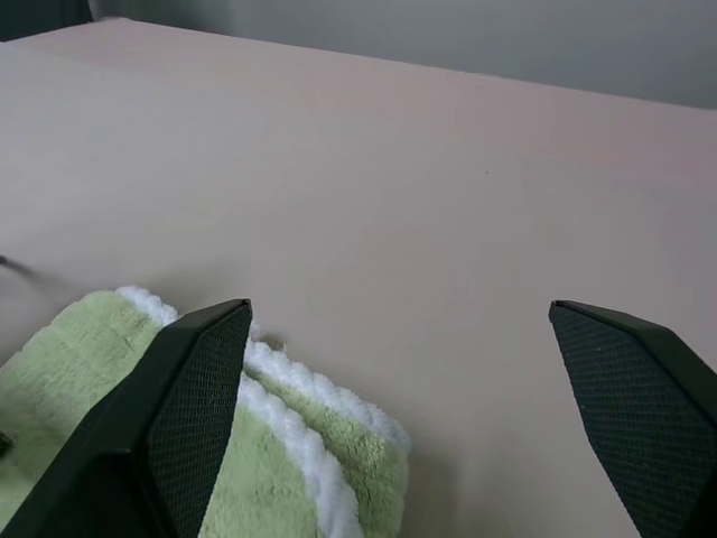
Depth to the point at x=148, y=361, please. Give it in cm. That's 6.8 centimetres.
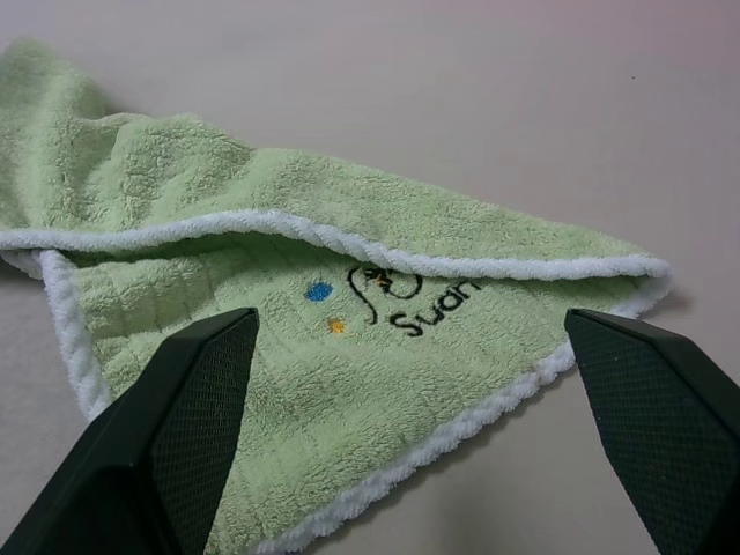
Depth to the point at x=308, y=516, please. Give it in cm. That's 13.6 centimetres.
